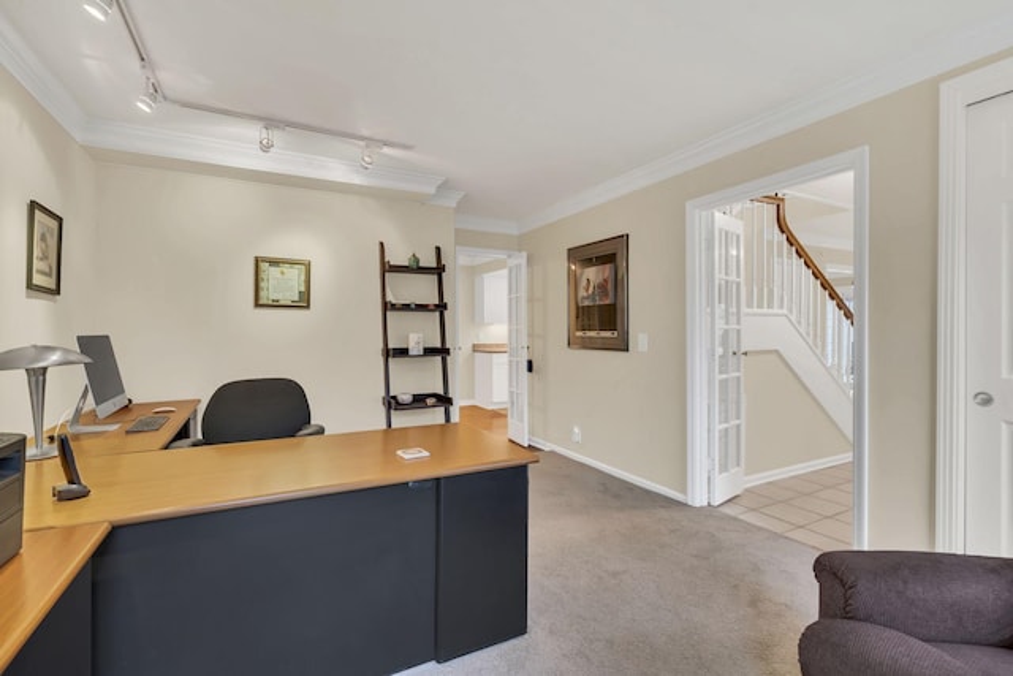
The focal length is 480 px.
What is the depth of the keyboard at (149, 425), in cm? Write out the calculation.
Edges: (127, 427), (165, 423)
Physical size ≈ 19.7 cm
Size in the image = √((165 - 127)² + (427 - 423)²) = 38 px
Distance = focal length · physical size / size in the image = 480 · 19.7 / 38 = 248.8 cm
